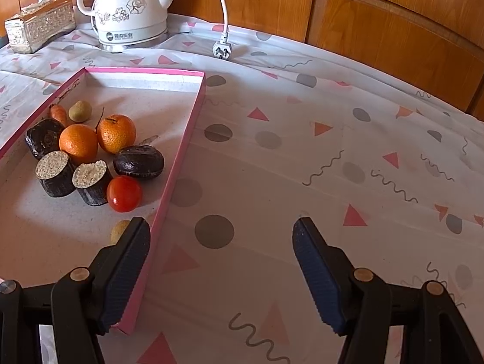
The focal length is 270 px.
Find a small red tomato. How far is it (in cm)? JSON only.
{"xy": [124, 193], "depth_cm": 19.2}
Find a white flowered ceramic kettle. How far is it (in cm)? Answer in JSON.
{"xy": [129, 8], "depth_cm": 41.4}
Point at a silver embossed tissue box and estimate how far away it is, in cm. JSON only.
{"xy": [40, 24], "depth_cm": 48.4}
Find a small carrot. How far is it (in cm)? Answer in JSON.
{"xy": [59, 113], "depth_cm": 27.1}
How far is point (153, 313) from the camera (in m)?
0.15
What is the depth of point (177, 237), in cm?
19.3
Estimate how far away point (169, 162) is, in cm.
24.8
